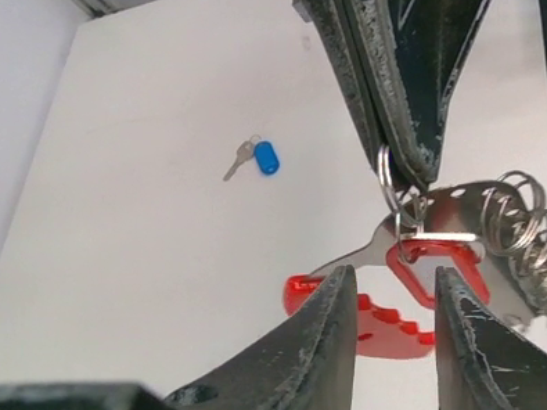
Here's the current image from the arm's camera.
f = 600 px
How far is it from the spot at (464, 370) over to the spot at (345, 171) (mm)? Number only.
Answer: 551
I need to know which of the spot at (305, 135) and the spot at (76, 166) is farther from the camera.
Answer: spot at (76, 166)
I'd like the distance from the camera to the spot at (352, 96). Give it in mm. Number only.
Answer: 143
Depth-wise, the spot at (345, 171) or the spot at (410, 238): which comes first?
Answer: spot at (410, 238)
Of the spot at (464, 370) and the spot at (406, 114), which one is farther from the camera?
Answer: spot at (406, 114)
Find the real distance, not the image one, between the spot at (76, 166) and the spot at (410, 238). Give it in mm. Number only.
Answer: 769
